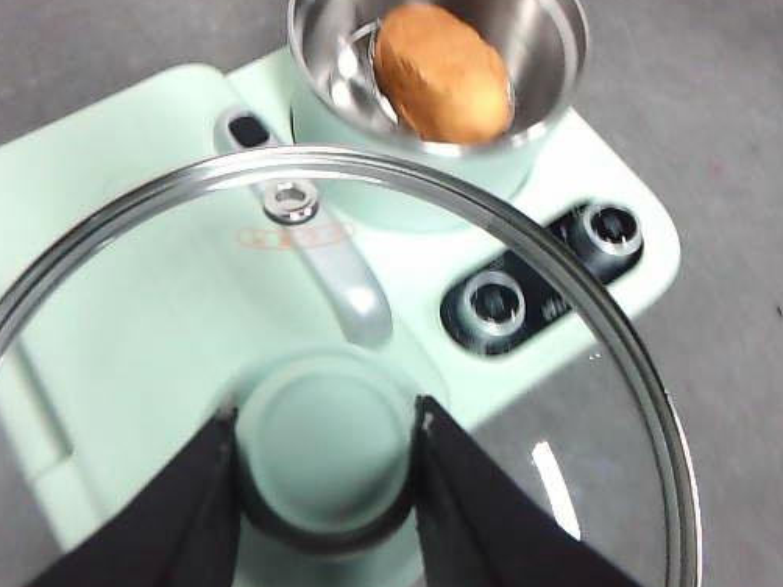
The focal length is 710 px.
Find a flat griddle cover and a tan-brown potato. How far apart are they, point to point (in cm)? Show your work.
Flat griddle cover: pixel (114, 334), depth: about 34.1 cm
Tan-brown potato: pixel (442, 69), depth: about 36.4 cm
Offset in the image plane: about 21.0 cm
Depth offset = 36.4 - 34.1 = 2.3 cm
Straight-line distance = sqrt(offset in the image plane^2 + depth offset^2) = sqrt(21.0^2 + 2.3^2) = 21.1 cm
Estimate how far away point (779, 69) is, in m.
0.55
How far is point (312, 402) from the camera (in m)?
0.11
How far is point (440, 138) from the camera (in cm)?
37.3
